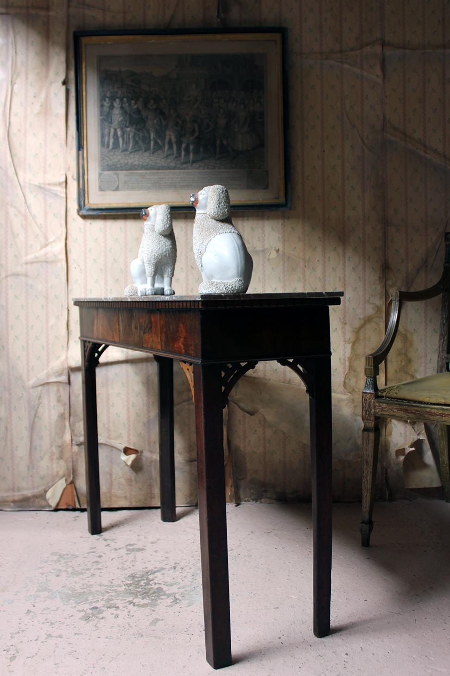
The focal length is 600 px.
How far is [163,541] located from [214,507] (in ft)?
3.39

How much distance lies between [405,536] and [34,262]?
205 centimetres

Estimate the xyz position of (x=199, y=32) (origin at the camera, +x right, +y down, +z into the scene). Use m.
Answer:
(-0.11, -1.38, 2.70)

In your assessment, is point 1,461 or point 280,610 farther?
point 1,461

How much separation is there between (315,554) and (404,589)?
50 cm

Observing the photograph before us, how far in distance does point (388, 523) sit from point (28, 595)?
1.49m

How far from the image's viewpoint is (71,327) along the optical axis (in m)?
2.85

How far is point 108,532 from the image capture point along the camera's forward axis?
2.59 m

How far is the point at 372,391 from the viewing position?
2295mm

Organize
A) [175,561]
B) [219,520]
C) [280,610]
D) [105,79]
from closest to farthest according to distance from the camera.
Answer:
[219,520] < [280,610] < [175,561] < [105,79]

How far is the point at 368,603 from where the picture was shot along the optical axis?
192 centimetres

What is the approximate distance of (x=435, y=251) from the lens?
2.82 metres

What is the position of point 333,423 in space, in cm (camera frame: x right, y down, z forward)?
(52, 41, 287)

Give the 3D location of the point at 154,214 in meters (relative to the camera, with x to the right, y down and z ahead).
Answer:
(-0.25, -0.45, 2.15)

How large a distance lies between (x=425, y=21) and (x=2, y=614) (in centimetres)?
297

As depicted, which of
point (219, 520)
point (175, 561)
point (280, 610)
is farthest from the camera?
point (175, 561)

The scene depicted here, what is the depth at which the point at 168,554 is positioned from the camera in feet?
7.65

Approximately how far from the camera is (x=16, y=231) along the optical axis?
2821mm

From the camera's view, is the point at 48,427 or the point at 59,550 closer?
the point at 59,550

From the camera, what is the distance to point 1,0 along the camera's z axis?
2748 millimetres

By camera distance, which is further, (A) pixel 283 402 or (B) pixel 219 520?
(A) pixel 283 402

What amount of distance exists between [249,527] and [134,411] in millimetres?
766

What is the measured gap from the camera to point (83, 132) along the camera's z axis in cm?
276
